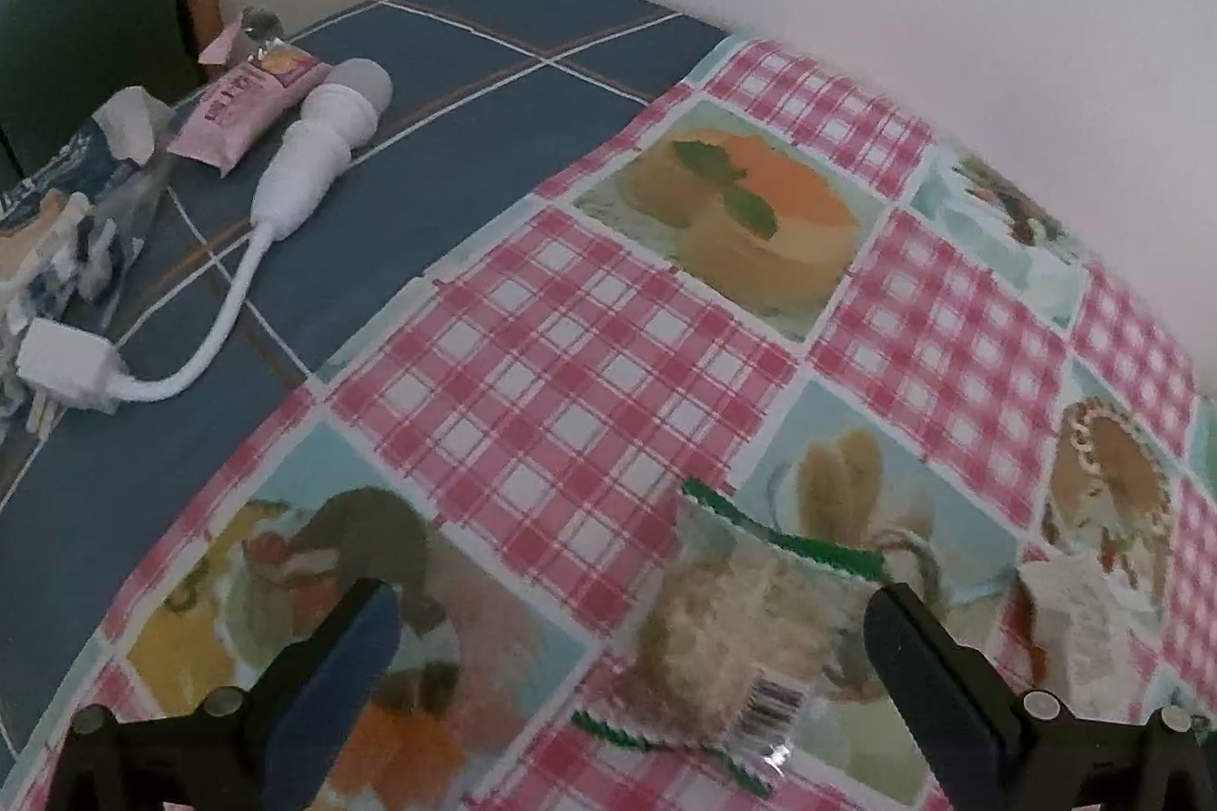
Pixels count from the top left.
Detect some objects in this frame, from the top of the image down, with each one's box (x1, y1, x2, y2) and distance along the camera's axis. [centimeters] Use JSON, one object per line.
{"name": "pink packet", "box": [168, 42, 331, 175], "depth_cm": 20.4}
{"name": "clear plastic snack packet", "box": [573, 480, 884, 795], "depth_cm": 13.6}

